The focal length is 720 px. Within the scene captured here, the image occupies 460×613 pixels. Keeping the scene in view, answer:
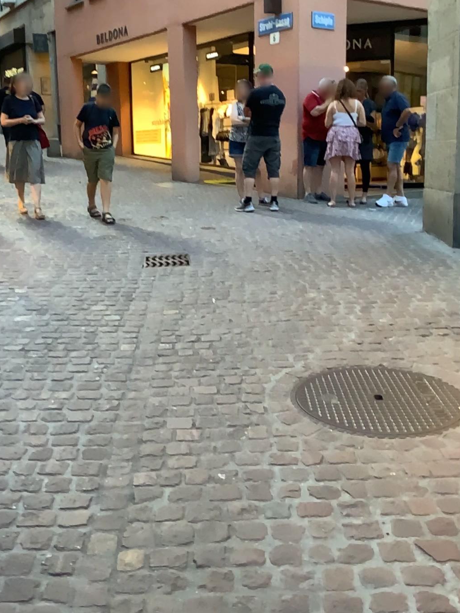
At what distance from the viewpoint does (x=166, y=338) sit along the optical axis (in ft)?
12.4

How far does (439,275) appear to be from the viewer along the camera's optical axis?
16.1ft

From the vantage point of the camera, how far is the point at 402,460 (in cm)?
249

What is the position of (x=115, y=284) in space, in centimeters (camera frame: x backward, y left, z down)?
(-479, 76, -14)

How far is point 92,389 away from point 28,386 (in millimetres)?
289

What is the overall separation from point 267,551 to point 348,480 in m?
0.46

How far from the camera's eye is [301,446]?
2609mm

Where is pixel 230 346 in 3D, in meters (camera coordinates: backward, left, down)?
(-3.66, 0.00, 0.20)

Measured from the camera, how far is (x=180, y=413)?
2.92 m

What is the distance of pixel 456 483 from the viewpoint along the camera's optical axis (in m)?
2.33

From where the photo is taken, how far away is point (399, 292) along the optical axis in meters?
4.53

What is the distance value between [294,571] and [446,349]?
6.20 feet

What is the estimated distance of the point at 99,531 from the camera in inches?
84.3

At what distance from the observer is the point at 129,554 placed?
203 centimetres

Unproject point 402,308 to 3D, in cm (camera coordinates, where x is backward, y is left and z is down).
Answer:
(-419, -100, 1)
